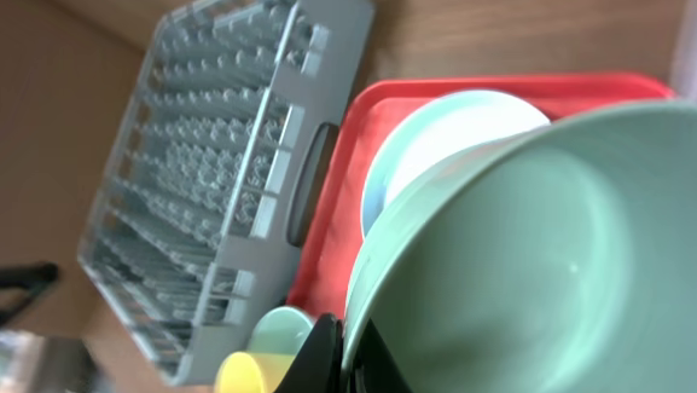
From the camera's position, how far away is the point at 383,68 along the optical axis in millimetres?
436

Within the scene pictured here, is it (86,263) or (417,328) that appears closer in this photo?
(417,328)

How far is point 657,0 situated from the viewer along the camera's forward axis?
10.56 inches

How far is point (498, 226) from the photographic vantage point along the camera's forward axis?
0.444 feet

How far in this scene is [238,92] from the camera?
23.80 inches

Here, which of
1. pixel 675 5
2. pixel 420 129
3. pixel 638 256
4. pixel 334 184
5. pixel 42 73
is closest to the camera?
pixel 638 256

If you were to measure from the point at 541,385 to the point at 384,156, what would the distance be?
26.0cm

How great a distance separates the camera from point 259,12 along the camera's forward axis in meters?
0.514

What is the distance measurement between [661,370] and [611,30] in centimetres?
25.3

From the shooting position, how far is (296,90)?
1.364 feet

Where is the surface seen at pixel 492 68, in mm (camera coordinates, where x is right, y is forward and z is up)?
(127, 344, 113)

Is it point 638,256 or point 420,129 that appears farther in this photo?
point 420,129

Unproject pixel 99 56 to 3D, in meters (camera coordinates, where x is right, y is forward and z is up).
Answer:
(-0.517, 0.795, 0.291)

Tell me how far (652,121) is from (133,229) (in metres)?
0.749

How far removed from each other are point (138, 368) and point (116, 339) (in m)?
0.132

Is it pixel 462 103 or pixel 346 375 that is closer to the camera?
pixel 346 375

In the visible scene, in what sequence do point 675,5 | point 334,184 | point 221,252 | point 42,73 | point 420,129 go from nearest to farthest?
point 675,5 → point 420,129 → point 221,252 → point 334,184 → point 42,73

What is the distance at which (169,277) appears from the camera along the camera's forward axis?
0.581 metres

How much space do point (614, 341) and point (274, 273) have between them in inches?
13.61

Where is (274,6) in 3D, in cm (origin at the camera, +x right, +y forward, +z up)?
(-9.5, 49.8, 24.5)

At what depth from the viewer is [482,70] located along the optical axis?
0.350 m

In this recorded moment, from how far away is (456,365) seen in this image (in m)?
0.141

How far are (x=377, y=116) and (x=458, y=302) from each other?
309 millimetres
